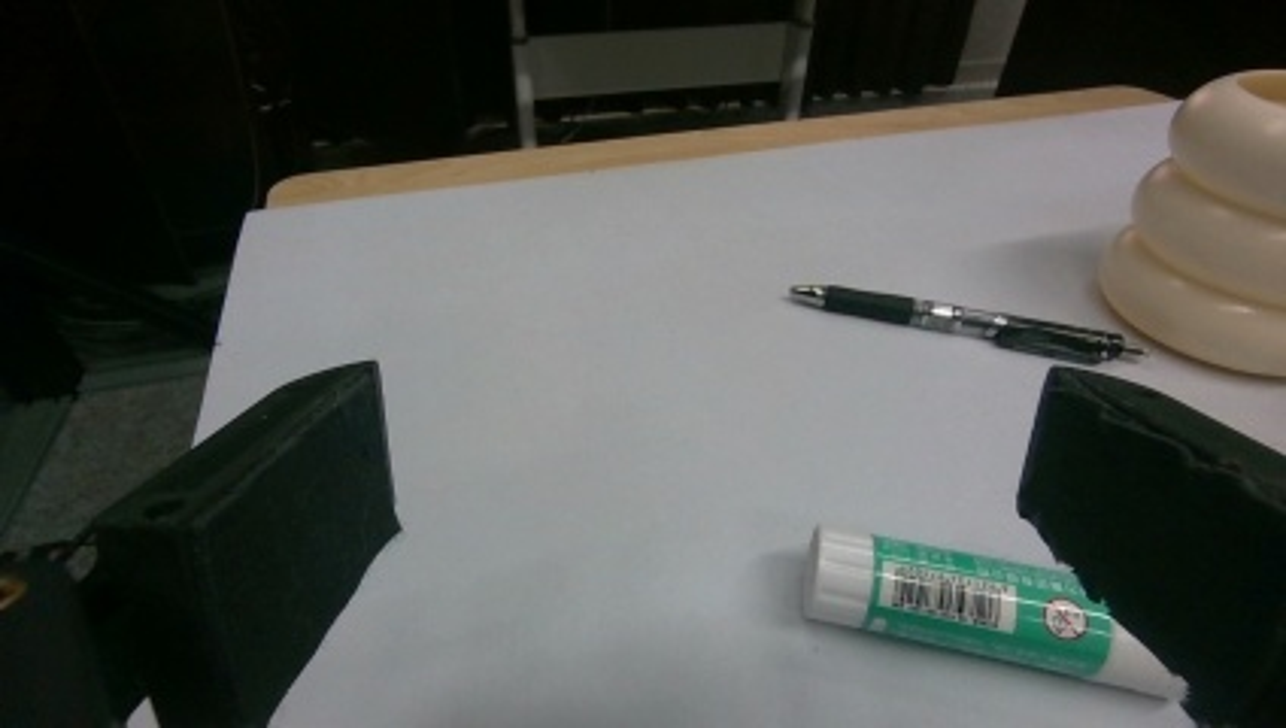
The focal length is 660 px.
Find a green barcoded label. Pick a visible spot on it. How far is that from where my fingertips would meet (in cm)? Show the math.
Where the fingertips would meet: pixel (699, 408), depth ≈ 11.4 cm
Green barcoded label: pixel (975, 596), depth ≈ 16.5 cm
Forward = object depth - fingertip depth = 16.5 - 11.4 = 5.1 cm
Right of the fingertips ≈ 7.4 cm
Down from the fingertips ≈ 5.1 cm
Total distance = sqrt(forward^2 + right^2 + down^2) = sqrt(5.1^2 + 7.4^2 + 5.1^2) = 10.3 cm
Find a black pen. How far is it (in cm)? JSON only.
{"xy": [959, 320], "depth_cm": 28.8}
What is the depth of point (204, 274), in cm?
133.6
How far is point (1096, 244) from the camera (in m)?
0.358
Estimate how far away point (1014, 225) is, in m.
0.373
